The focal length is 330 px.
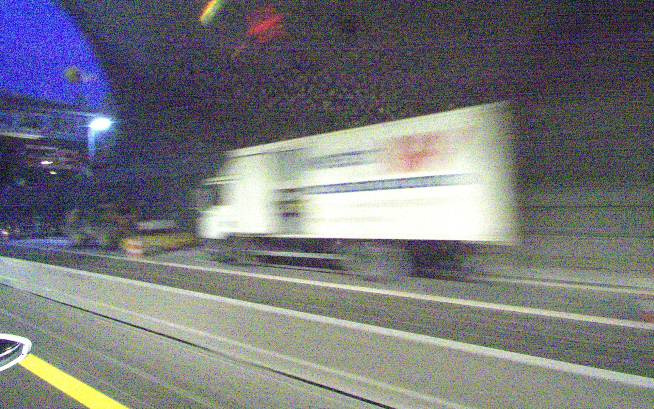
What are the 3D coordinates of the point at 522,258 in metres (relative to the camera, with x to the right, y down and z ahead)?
(4.84, 1.13, 8.31)

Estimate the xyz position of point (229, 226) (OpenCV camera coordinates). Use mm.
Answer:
(-2752, 436, 9356)

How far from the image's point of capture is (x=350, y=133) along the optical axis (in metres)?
6.98

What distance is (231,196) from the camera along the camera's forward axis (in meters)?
9.27

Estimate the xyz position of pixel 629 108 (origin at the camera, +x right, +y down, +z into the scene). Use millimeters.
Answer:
(6440, -2087, 7136)

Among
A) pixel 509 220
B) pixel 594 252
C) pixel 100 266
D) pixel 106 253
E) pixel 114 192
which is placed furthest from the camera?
pixel 114 192

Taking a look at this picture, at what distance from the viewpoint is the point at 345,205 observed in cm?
716

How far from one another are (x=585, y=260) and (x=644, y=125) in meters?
3.01

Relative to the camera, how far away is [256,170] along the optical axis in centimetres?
836

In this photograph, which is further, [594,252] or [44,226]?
[44,226]

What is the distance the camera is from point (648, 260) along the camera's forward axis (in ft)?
23.4

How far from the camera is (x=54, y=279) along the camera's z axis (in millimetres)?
5869

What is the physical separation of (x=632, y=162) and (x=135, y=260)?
13255 mm

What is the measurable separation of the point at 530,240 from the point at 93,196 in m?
16.4

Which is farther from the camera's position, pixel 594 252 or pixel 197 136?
pixel 197 136

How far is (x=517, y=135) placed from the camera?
8.33 meters

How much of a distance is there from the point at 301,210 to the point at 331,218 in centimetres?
77

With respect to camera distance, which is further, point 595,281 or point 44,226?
point 44,226

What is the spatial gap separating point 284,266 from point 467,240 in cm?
513

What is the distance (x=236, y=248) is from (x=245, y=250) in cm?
47

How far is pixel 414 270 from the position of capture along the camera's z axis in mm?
8340

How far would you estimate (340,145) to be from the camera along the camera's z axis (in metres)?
7.13

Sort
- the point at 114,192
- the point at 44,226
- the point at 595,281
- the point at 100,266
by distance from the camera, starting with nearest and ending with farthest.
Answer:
the point at 595,281 → the point at 100,266 → the point at 114,192 → the point at 44,226
